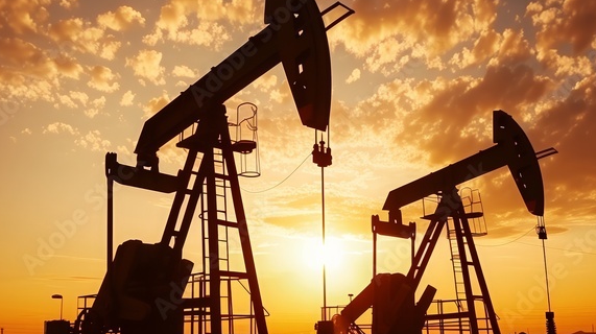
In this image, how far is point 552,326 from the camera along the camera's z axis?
58.9 feet

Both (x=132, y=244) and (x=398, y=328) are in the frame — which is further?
(x=398, y=328)

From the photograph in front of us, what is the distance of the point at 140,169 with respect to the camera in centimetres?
1606

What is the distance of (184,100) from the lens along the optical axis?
15325mm

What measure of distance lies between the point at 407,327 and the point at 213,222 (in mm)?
13347

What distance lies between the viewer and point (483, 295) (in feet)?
75.5

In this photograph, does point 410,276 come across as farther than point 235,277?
Yes

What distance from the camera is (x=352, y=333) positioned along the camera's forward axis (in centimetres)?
2555

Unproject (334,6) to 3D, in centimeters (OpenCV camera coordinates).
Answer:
(75, -324, 1240)

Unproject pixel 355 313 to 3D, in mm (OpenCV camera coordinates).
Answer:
(2448, 6235, 25210)

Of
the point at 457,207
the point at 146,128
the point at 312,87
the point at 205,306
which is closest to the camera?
the point at 312,87

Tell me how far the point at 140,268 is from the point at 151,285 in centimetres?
51

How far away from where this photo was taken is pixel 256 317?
13.7 meters

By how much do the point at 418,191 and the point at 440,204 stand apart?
1.36m

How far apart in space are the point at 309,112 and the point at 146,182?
19.9 feet

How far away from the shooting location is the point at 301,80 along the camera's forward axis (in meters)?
12.2

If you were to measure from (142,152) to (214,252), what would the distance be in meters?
4.51

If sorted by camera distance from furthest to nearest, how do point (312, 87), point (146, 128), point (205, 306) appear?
point (146, 128) → point (205, 306) → point (312, 87)

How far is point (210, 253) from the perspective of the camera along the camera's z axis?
13380mm

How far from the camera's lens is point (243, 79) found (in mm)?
13903

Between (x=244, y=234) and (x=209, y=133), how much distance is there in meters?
2.65

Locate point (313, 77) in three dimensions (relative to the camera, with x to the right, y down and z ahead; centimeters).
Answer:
(31, -173, 1180)

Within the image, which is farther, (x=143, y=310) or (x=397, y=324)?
(x=397, y=324)
